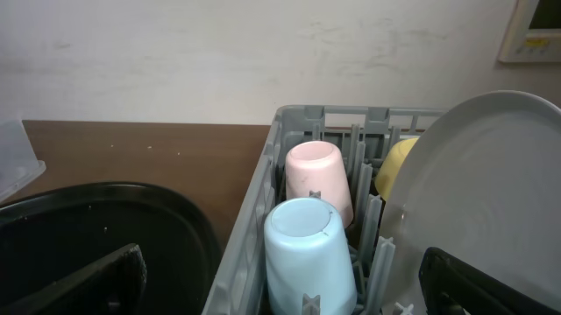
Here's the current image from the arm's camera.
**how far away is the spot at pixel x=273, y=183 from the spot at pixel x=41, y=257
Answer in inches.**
10.6 inches

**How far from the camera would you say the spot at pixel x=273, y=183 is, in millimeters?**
326 millimeters

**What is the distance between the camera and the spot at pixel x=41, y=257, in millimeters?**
312 millimeters

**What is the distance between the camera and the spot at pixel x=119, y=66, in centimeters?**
60.4 centimeters

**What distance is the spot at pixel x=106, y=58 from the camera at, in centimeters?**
59.9 centimeters

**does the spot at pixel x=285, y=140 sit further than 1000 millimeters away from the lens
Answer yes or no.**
no

